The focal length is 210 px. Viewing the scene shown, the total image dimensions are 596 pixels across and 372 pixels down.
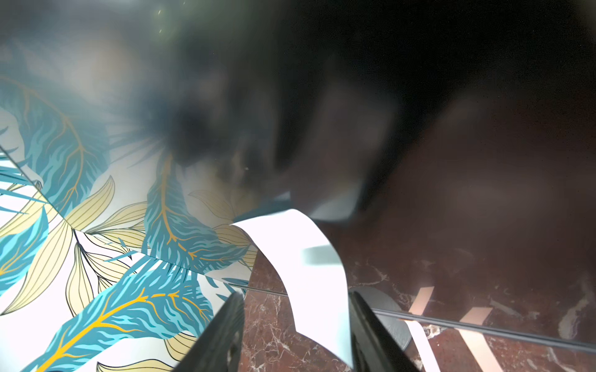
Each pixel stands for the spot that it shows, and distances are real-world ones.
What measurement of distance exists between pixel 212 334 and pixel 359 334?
0.05 metres

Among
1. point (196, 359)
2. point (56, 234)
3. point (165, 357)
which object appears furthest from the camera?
point (165, 357)

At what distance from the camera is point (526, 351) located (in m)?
0.28

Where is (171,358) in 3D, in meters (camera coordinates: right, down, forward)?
(-0.391, 0.528, 0.671)

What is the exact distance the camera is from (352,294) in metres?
0.09

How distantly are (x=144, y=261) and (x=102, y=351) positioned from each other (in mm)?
228

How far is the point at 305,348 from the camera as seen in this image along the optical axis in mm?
509

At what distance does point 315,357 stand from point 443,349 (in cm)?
27.0

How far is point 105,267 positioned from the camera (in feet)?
2.06

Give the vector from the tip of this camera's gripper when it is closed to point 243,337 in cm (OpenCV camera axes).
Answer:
(-16.6, 42.9, 60.0)

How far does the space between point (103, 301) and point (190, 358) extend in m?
0.80

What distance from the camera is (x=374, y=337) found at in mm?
67

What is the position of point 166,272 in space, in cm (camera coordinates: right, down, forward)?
(-43.9, 29.2, 72.5)

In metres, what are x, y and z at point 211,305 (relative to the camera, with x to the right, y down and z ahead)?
(-0.308, 0.433, 0.787)

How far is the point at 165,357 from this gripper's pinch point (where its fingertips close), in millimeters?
837

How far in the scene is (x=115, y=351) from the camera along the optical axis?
1.950 feet

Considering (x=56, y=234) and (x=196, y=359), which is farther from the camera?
(x=56, y=234)

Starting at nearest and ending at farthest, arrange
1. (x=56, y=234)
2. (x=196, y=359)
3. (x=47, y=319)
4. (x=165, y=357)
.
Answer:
(x=196, y=359) → (x=47, y=319) → (x=56, y=234) → (x=165, y=357)

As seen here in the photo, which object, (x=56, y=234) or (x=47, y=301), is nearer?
(x=47, y=301)

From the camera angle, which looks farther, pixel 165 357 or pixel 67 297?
pixel 165 357

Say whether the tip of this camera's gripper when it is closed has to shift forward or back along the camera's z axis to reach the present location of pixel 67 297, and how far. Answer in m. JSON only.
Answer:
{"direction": "forward", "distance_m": 0.469}

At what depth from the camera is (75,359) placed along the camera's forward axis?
0.54m

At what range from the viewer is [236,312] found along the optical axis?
0.277ft

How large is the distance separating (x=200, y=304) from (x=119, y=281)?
0.27 meters

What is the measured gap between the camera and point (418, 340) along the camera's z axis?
0.24 m

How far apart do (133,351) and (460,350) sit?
0.82 meters
